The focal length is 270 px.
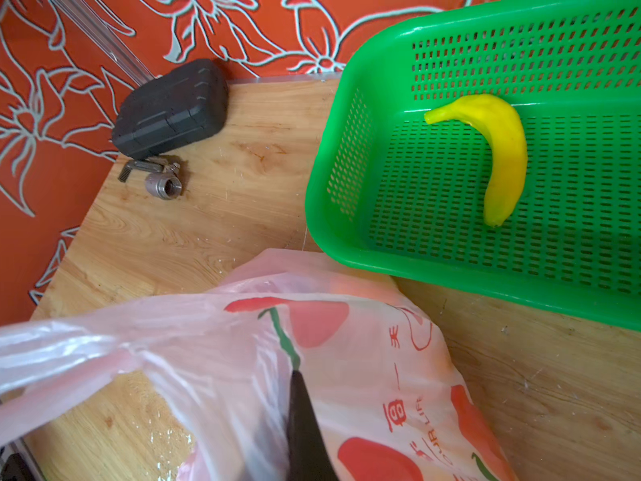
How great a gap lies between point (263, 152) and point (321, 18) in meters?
0.206

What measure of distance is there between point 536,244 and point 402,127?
0.650ft

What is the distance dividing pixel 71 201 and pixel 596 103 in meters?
0.919

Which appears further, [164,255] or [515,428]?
[164,255]

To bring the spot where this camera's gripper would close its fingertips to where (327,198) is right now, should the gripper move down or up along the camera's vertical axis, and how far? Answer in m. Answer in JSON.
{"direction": "up", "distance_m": 0.091}

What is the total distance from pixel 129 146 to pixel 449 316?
62.4 cm

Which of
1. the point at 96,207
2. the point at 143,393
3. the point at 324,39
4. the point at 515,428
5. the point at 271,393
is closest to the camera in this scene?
the point at 271,393

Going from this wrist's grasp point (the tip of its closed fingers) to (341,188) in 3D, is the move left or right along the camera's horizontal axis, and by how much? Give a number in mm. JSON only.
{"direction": "right", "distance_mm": 34}

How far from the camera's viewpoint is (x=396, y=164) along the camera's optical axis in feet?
1.189

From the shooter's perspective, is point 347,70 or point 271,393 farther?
point 347,70

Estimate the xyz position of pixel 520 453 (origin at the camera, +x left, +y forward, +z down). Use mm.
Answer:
(-161, 245, 162)

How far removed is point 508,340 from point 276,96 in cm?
47.5

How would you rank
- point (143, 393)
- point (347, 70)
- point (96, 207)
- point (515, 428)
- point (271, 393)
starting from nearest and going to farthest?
point (271, 393) < point (515, 428) < point (347, 70) < point (143, 393) < point (96, 207)

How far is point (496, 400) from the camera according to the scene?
0.852 ft

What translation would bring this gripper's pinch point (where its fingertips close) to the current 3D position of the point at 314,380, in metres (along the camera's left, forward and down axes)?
(-0.007, 0.057, 0.024)

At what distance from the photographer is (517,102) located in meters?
0.337

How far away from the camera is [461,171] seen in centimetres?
33.3

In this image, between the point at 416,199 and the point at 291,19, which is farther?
the point at 291,19

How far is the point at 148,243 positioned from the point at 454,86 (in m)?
0.533

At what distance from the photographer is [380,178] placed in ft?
1.188

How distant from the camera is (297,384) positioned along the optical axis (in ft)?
0.288

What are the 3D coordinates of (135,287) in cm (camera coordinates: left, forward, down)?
(33.3, 44.8, 7.8)

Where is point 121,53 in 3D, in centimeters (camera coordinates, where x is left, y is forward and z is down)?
(47.7, 58.2, -41.7)

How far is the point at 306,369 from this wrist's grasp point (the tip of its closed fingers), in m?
0.061

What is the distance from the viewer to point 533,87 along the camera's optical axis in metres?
0.323

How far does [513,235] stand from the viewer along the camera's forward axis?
0.296 meters

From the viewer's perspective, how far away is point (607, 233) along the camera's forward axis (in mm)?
275
